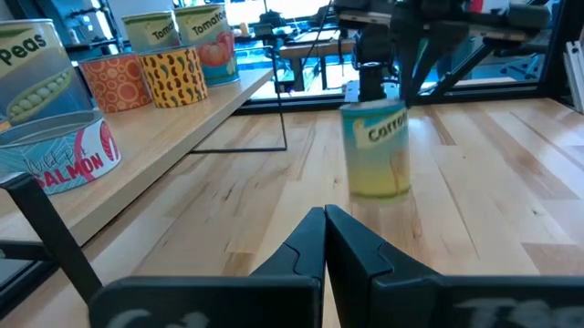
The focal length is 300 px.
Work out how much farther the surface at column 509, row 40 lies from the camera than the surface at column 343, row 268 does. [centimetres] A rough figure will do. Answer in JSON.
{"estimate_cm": 20}
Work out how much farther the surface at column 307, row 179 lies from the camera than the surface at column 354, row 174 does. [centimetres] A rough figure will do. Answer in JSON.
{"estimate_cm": 13}
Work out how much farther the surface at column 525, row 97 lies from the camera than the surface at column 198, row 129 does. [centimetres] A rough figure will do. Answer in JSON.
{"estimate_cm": 37}
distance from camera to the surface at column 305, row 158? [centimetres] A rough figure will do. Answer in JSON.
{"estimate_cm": 50}
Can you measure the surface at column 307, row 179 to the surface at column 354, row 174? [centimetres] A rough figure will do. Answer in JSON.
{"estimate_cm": 14}
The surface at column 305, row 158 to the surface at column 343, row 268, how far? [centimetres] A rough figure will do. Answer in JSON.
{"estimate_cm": 43}
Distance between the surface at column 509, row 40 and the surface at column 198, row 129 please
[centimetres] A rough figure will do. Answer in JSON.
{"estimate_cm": 30}
